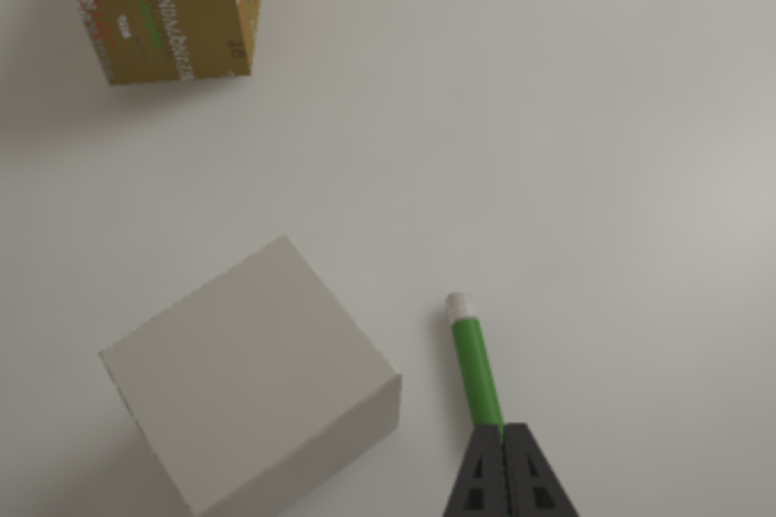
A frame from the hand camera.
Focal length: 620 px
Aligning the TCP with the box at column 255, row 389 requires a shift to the left.
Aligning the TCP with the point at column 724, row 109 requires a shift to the right.
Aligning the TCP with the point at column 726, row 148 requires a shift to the right.
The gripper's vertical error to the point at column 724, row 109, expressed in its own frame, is 6.3 cm up.
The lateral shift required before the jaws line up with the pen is 0.4 cm left.
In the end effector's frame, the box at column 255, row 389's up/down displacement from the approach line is 1.1 cm up.
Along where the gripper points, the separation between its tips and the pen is 5.7 cm.
